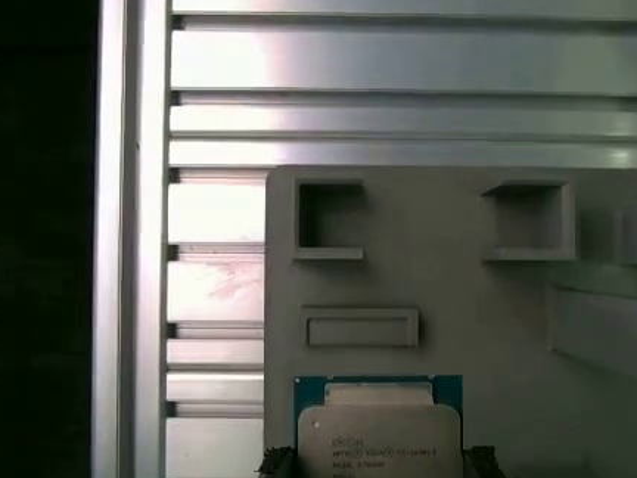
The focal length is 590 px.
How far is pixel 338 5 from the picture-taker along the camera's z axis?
0.302m

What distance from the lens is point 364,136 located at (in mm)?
301

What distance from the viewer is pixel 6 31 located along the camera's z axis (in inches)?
45.56

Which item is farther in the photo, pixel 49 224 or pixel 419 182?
pixel 49 224

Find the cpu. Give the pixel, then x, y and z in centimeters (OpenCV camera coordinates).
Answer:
[379, 469], at (1.6, 6.0, 15.1)

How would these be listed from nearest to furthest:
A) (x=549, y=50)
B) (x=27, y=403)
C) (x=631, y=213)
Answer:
1. (x=631, y=213)
2. (x=549, y=50)
3. (x=27, y=403)

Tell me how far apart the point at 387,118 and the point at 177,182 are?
11.3 cm

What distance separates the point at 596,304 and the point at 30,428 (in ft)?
3.868

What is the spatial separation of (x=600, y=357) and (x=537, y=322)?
5.7 centimetres

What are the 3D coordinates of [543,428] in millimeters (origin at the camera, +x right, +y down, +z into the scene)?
(113, 95, 287)

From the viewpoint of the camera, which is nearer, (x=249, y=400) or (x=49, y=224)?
(x=249, y=400)

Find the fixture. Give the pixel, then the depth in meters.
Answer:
[463,279], 0.290 meters

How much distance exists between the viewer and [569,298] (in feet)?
0.870

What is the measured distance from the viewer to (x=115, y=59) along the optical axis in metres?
0.304

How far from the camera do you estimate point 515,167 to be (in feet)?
0.962

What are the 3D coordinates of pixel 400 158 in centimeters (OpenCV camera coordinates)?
(4.2, -4.1, 30.0)

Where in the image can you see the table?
[463,25]

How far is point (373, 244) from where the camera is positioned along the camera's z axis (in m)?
0.293

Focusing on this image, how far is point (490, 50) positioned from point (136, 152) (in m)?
0.190

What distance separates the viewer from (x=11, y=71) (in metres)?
1.158
